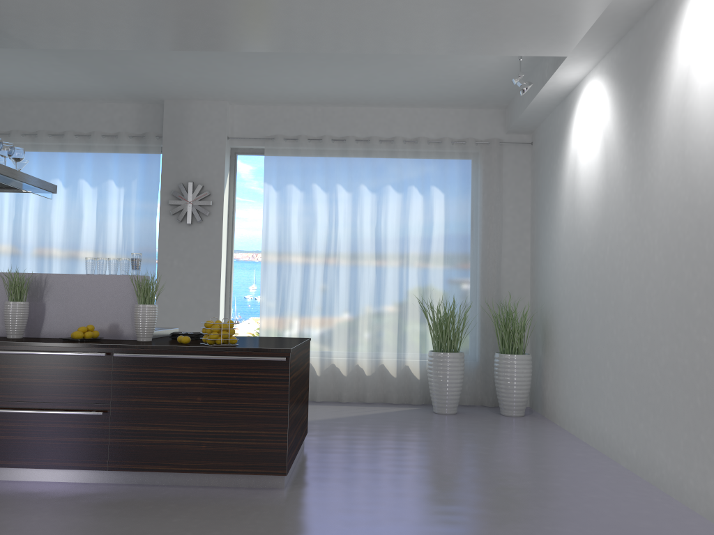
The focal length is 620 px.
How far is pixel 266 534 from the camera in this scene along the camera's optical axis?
9.90ft

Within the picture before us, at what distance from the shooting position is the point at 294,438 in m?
4.08

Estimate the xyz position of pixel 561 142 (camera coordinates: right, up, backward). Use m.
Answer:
(2.03, 1.24, -6.15)

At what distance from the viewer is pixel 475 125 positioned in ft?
24.2

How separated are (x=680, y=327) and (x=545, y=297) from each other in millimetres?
2868

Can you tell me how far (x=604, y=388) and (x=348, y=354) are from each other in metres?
3.04

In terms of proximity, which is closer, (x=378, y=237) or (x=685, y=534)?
(x=685, y=534)

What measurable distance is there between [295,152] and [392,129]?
1194mm

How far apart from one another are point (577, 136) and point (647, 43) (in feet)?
4.75

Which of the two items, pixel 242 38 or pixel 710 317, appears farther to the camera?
pixel 242 38

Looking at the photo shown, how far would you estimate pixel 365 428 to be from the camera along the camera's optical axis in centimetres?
566

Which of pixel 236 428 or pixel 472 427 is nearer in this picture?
pixel 236 428

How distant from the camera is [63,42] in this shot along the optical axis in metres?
5.00

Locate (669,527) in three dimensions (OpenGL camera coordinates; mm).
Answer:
(1637, -1367, -3245)

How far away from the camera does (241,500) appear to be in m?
3.53

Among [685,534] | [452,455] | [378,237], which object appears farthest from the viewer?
[378,237]

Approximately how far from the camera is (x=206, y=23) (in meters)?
4.61

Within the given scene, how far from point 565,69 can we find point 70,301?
4378 millimetres

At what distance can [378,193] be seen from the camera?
23.8ft

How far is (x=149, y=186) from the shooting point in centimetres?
729

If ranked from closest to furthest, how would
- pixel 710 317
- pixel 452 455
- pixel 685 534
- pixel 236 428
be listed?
1. pixel 685 534
2. pixel 710 317
3. pixel 236 428
4. pixel 452 455

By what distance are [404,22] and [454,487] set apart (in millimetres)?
3247

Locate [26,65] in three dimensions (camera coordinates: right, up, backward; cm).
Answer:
(-337, 207, -632)
